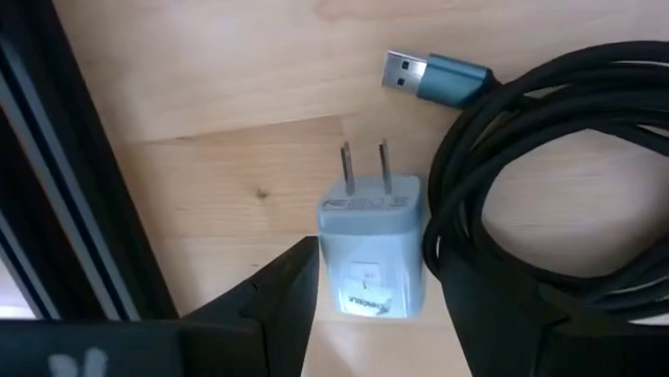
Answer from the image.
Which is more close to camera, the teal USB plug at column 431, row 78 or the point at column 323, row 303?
The teal USB plug at column 431, row 78 is closer.
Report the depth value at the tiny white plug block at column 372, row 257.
Depth: 9.9 cm.
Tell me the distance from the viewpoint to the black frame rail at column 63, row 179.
Somewhere near 14.1 cm.
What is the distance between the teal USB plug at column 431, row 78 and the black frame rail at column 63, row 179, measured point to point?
They're about 15.2 cm apart.
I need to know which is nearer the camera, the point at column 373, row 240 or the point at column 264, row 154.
The point at column 373, row 240 is closer to the camera.
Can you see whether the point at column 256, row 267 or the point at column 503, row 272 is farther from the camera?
It would be the point at column 256, row 267.
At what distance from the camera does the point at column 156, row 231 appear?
Maybe 16.4 cm.
